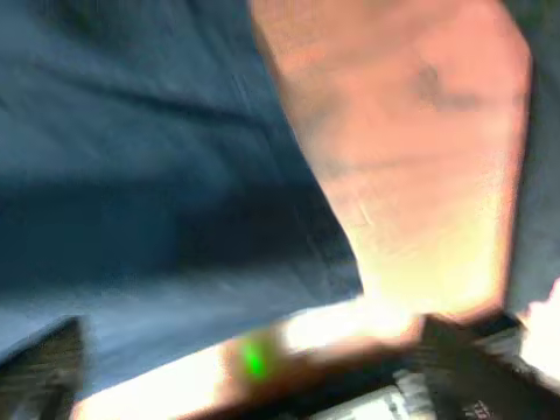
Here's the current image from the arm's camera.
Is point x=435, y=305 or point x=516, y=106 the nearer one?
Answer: Going with point x=516, y=106.
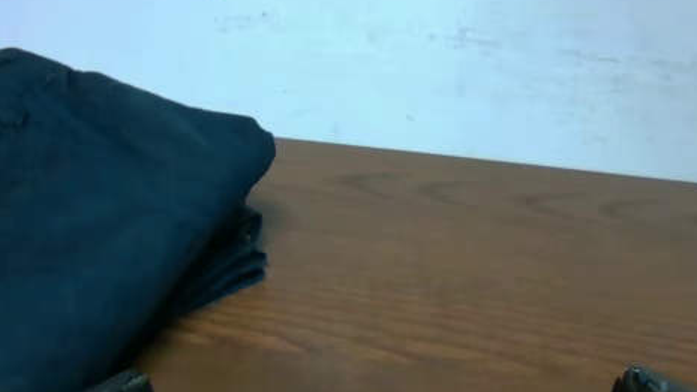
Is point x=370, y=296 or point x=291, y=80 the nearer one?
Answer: Going with point x=370, y=296.
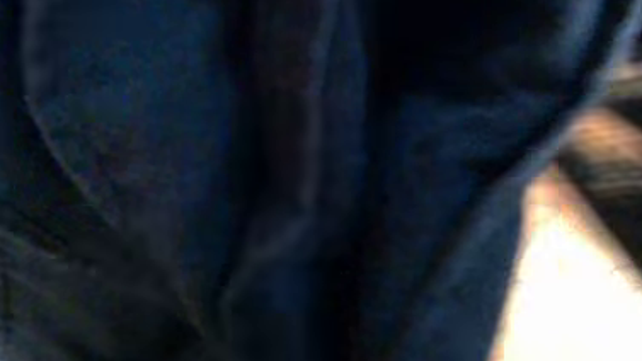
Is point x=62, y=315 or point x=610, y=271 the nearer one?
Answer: Going with point x=62, y=315.
